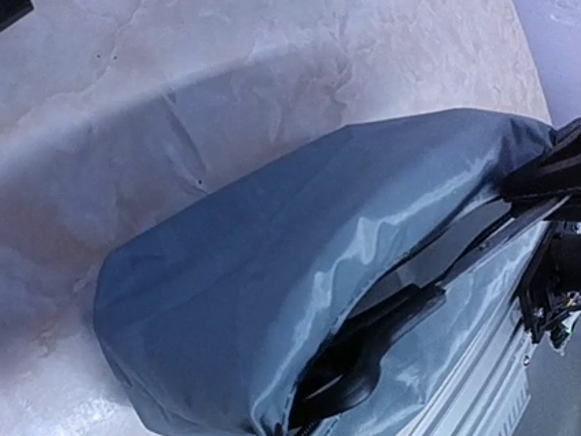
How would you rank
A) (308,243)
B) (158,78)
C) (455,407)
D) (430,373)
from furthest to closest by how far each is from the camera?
(455,407)
(158,78)
(430,373)
(308,243)

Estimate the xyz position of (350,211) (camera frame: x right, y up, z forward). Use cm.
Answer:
(1.5, 0.2, 12.0)

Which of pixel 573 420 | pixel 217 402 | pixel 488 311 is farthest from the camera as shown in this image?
pixel 573 420

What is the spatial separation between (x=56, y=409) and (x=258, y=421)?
105 millimetres

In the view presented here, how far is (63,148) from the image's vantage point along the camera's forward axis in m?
0.158

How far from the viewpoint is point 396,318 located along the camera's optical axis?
12.3 centimetres

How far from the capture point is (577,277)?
43.0 cm

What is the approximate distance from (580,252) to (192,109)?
416mm

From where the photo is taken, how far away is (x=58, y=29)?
0.157 meters

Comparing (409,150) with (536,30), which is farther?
(536,30)

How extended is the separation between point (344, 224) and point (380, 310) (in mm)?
28

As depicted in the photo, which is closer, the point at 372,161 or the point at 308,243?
the point at 308,243

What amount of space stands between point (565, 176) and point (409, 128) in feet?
0.190

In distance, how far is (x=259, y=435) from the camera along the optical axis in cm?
8.0

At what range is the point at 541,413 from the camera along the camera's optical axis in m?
0.446

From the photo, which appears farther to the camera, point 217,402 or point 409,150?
point 409,150

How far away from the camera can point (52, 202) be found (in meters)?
0.154

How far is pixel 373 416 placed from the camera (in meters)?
0.118

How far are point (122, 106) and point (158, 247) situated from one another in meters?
0.057

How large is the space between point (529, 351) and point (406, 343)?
1.173 ft

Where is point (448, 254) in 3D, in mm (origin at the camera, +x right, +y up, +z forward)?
(51, -12, 152)

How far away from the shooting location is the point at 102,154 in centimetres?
16.8

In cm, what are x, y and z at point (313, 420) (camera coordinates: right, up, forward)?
(0.5, -4.2, 9.5)
